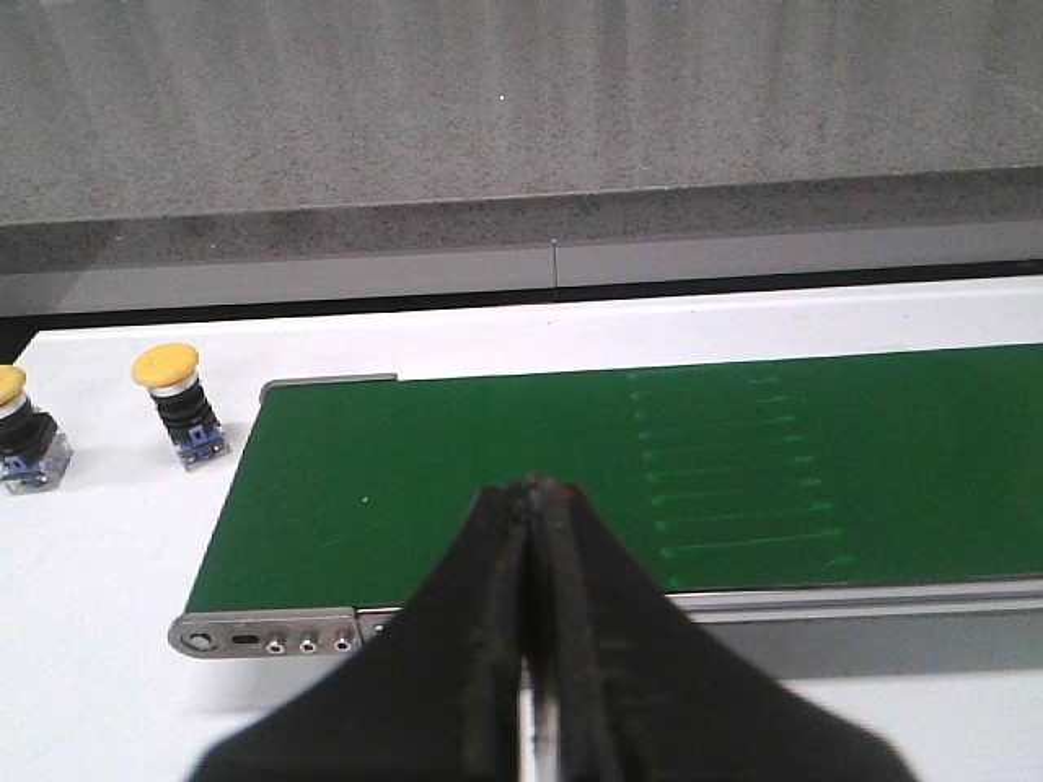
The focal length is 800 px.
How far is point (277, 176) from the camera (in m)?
0.613
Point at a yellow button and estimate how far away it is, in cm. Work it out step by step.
Pixel: (160, 367)
Opposite edges: (134, 364), (196, 364)
Size in pixels = 196 - 134 = 62 px
True size: about 3.6 cm
Distance = focal length * true size / size in pixels = 800 * 3.6 / 62 = 46.5 cm
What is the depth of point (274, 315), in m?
0.641
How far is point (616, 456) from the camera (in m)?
0.400
